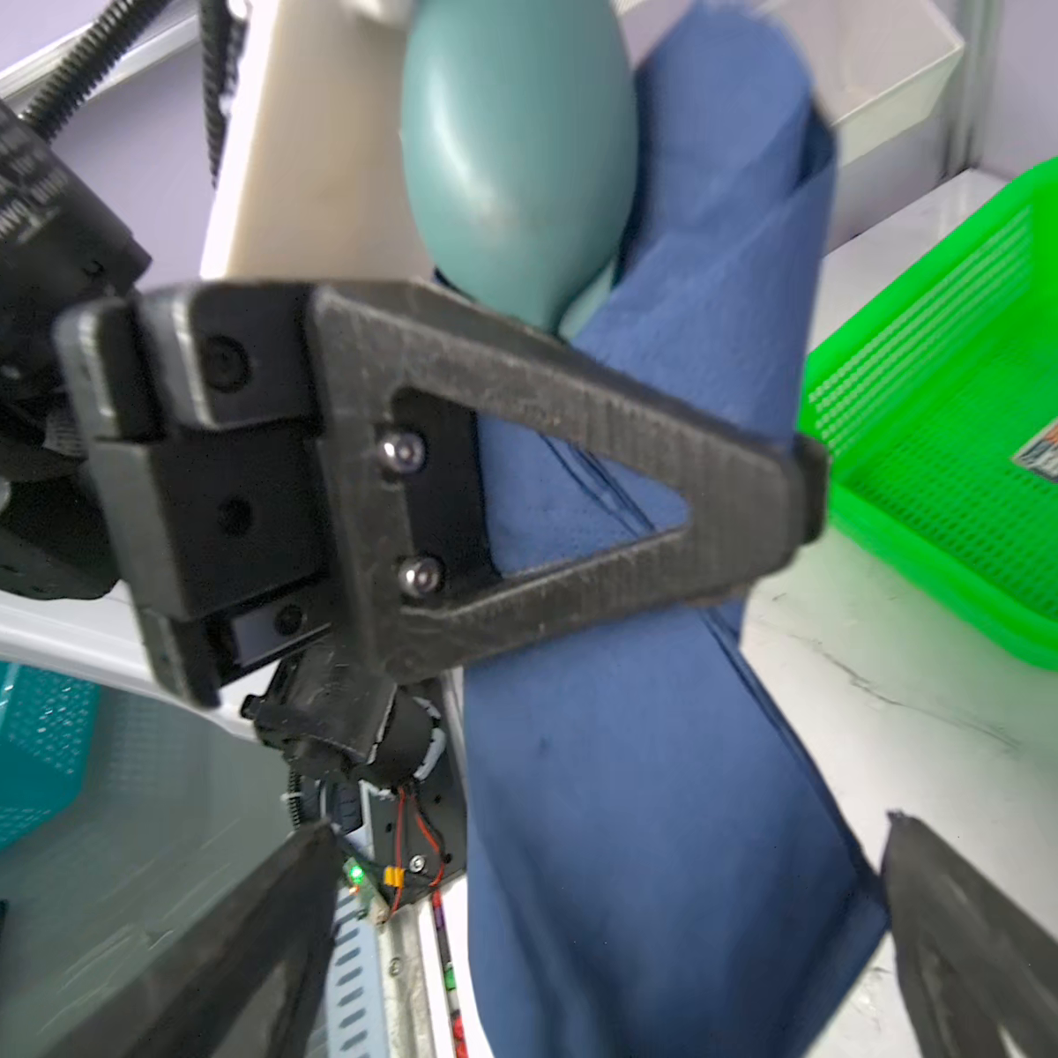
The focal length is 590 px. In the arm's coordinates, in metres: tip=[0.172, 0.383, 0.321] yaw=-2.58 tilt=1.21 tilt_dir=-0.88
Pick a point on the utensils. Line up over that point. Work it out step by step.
Utensils: at (514, 155)
Going straight down, the gripper lands at: (604, 860)
Offset right in the image ~ 0.012 m, ignoring height (the point only appears left of the landing spot because of the viewpoint)
Offset up in the image ~ 0.070 m
Image right, in the arm's axes = (cos(yaw), sin(yaw)) = (cos(-2.58), sin(-2.58)) = (-0.846, -0.533)
Image up, in the arm's axes = (-sin(yaw), cos(yaw)) = (0.533, -0.846)
Move = offset right * image right + offset up * image up = 0.012 * (-0.846, -0.533) + 0.070 * (0.533, -0.846) = (0.027, -0.066) m
Target = tip + move = (0.172, 0.383) + (0.027, -0.066) = (0.199, 0.317) m
Distance to move = sqrt(0.027**2 + (-0.066)**2) = 0.071 m
Lined up before the move (within 0.02 m)? 0.071 >= 0.02, so no
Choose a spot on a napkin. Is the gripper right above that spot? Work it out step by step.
Napkin: at (635, 733)
Going straight down, the gripper lands at: (604, 860)
Offset right in the image ~ 0.010 m
Offset up in the image ~ 0.014 m
Image right, in the arm's axes = (cos(yaw), sin(yaw)) = (cos(-2.58), sin(-2.58)) = (-0.846, -0.533)
Image up, in the arm's axes = (-sin(yaw), cos(yaw)) = (0.533, -0.846)
Move = offset right * image right + offset up * image up = 0.010 * (-0.846, -0.533) + 0.014 * (0.533, -0.846) = (-0.001, -0.017) m
Target = tip + move = (0.172, 0.383) + (-0.001, -0.017) = (0.171, 0.366) m
Distance to move = sqrt((-0.001)**2 + (-0.017)**2) = 0.017 m
Lined up (within 0.02 m)? 0.017 < 0.02, so yes
